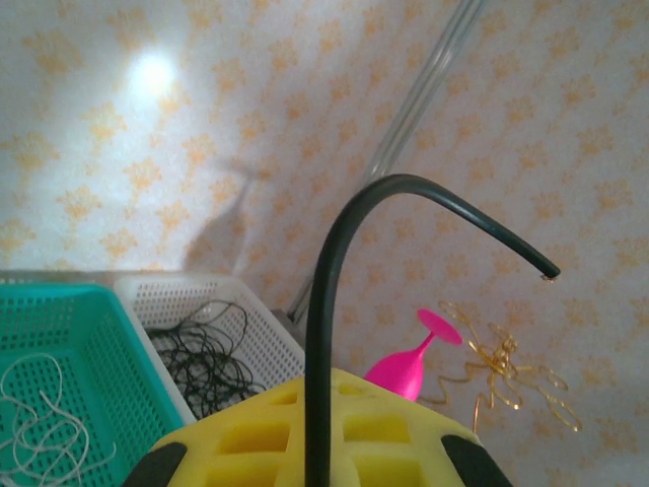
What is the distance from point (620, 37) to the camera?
0.634 metres

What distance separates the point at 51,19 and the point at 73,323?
40.7 cm

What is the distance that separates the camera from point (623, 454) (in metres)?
0.604

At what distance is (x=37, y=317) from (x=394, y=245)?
0.662 m

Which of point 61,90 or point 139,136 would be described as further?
point 139,136

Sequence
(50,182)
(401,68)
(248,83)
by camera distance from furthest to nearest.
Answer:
(401,68)
(248,83)
(50,182)

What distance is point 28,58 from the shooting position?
43.8 cm

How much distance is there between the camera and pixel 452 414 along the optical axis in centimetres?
77.6

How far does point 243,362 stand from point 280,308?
0.280 meters

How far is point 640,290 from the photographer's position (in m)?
0.602

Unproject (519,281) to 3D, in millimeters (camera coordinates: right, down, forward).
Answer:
(361, 67, 715)

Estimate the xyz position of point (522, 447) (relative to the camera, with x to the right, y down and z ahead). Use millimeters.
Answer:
(356, 356, 692)

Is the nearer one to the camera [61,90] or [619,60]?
[61,90]

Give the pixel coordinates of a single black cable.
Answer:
(319, 355)

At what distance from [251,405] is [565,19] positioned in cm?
86.3

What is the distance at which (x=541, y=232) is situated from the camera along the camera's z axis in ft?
2.288

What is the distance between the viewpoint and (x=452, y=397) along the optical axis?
779mm

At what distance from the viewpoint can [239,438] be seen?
0.070 metres
